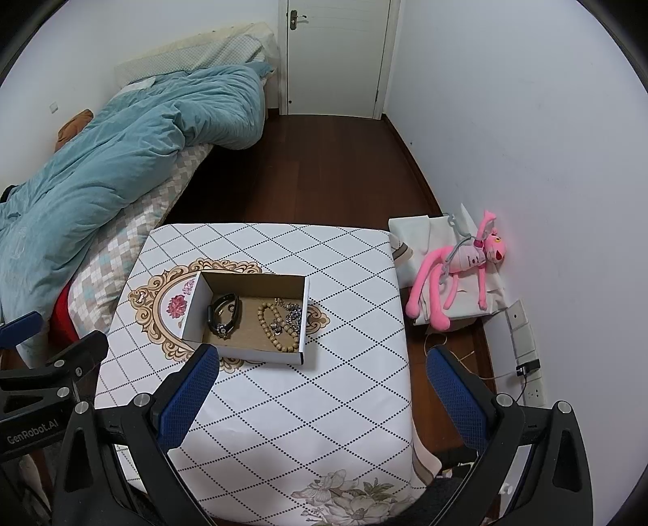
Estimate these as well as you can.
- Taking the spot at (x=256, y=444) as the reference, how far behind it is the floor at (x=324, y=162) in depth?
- 1163 millimetres.
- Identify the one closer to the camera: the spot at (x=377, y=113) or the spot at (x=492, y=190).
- The spot at (x=492, y=190).
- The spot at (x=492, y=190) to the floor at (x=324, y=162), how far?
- 1038 millimetres.
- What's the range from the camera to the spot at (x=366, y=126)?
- 1864 millimetres.
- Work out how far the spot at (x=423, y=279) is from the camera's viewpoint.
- 744 millimetres.
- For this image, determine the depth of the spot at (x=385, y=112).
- 1858 millimetres.
